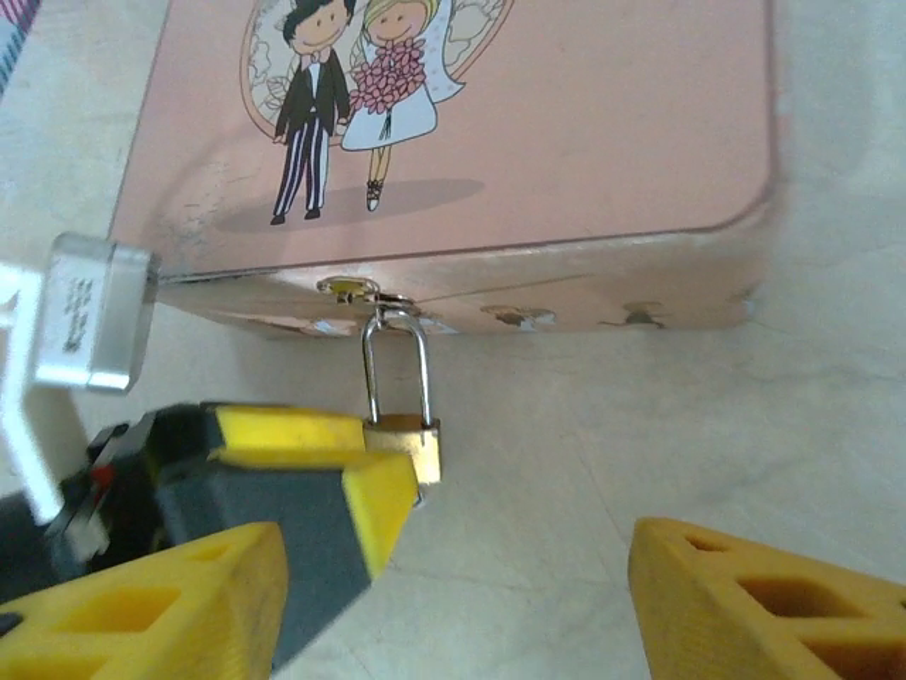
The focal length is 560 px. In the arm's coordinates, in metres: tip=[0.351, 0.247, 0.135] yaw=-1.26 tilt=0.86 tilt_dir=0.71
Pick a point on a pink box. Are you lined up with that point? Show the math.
Pink box: at (566, 126)
Spot straight below the gripper: (595, 534)
Error right in the picture ≈ 0.018 m, after correcting for the viewing angle (in raw pixels, the point is left of the landing spot)
Error up in the picture ≈ 0.103 m
Picture right, in the arm's axes = (cos(yaw), sin(yaw)) = (cos(-1.26), sin(-1.26)) = (0.306, -0.952)
Picture up, in the arm's axes = (-sin(yaw), cos(yaw)) = (0.952, 0.306)
Move = error right * picture right + error up * picture up = 0.018 * (0.306, -0.952) + 0.103 * (0.952, 0.306) = (0.104, 0.014) m
Target = tip + move = (0.351, 0.247) + (0.104, 0.014) = (0.455, 0.261) m
Length of the move = sqrt(0.104^2 + 0.014^2) = 0.105 m
Lined up (within 0.02 m)? 0.105 >= 0.02, so no
